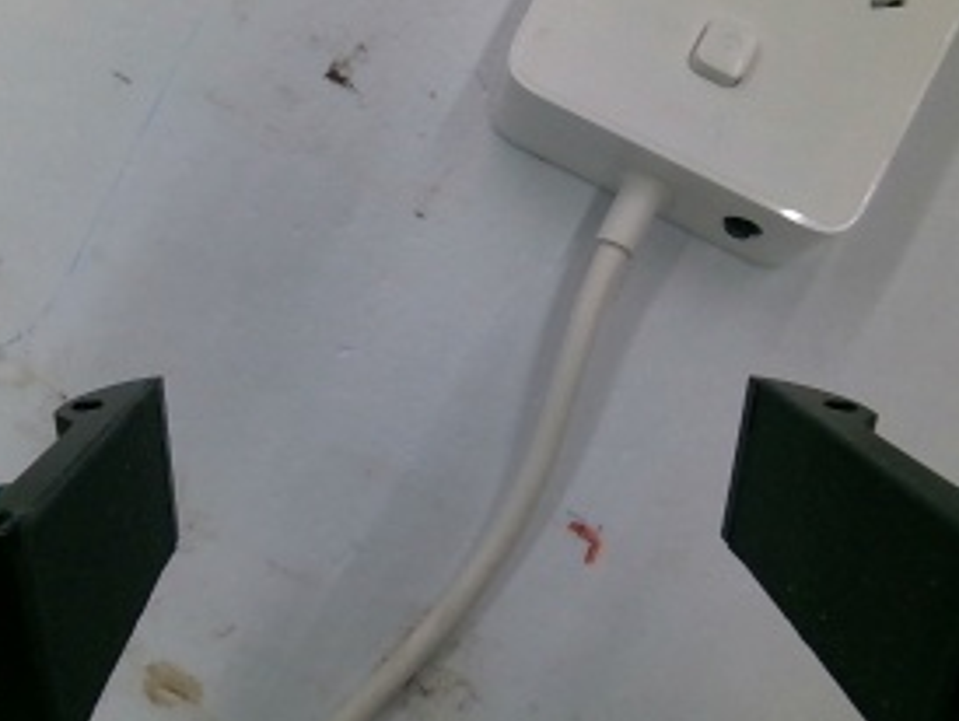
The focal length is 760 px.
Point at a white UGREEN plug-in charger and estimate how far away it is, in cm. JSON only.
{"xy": [743, 96], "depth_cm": 16.6}
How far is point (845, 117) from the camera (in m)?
0.165
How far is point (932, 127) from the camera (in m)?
0.193
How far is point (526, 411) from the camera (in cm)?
19.4
